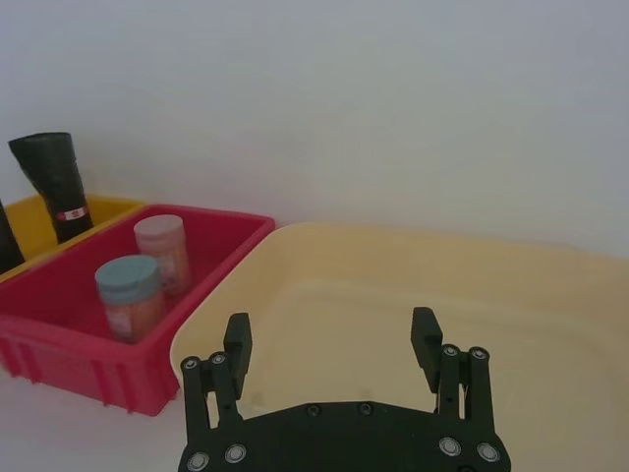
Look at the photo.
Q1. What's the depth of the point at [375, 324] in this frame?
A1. 14.8in

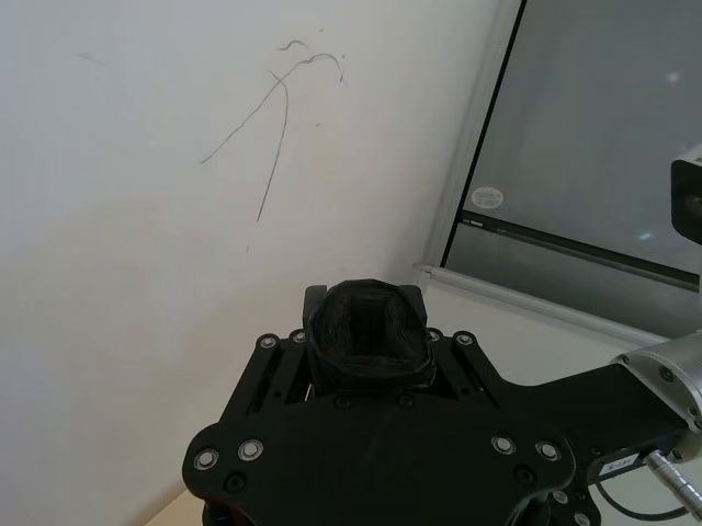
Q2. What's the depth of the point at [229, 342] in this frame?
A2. 15.1in

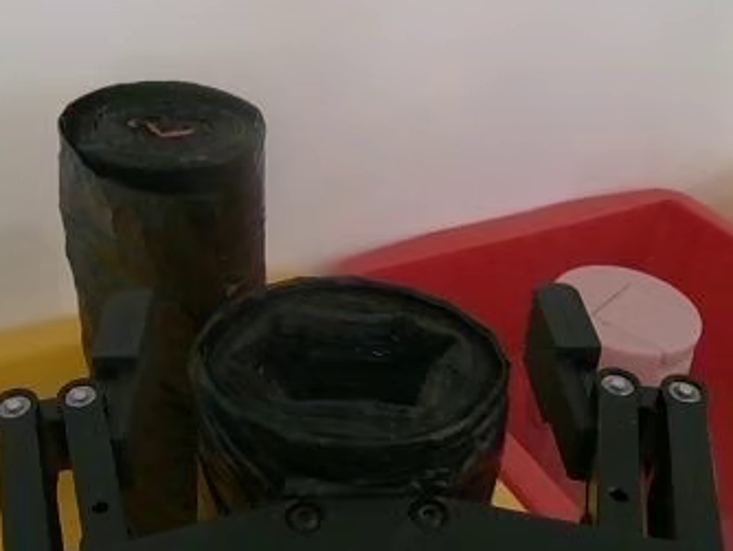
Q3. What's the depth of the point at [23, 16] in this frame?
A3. 9.7in

